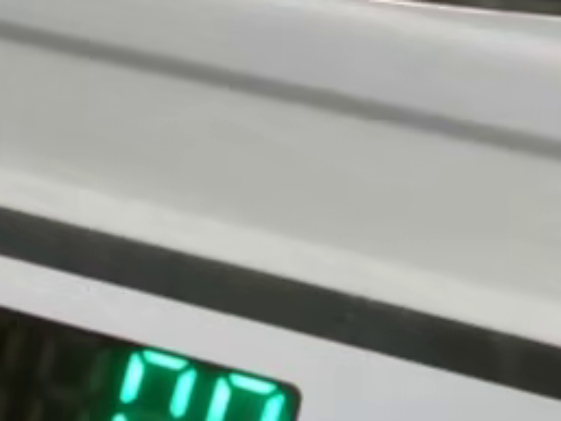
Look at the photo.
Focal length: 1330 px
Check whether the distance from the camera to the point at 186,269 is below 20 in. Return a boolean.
True
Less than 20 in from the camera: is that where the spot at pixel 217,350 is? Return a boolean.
True
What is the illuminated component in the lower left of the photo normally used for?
It is normally used to show numbers or other readings to the user.
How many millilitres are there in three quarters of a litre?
There are 750 millilitres in three quarters of a litre.
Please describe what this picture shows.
The picture is a blurry close-up of pale white and grey surfaces crossed by slanting dark bands, with part of a glowing green digital display at the lower left.
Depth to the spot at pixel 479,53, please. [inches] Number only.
6.6
